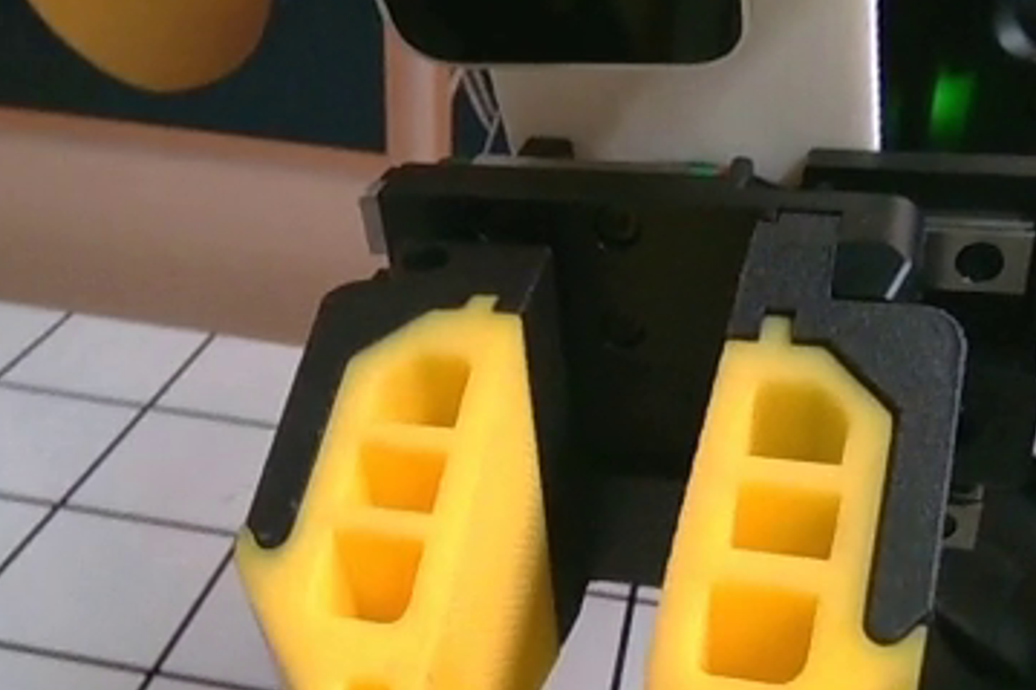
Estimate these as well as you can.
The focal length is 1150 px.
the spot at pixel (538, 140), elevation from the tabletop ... 0.316 m
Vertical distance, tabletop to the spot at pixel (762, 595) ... 0.296 m
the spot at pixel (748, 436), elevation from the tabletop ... 0.303 m
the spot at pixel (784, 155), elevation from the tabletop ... 0.318 m
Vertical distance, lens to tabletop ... 0.369 m
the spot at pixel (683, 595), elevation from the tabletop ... 0.296 m
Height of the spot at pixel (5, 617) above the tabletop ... 0.000 m
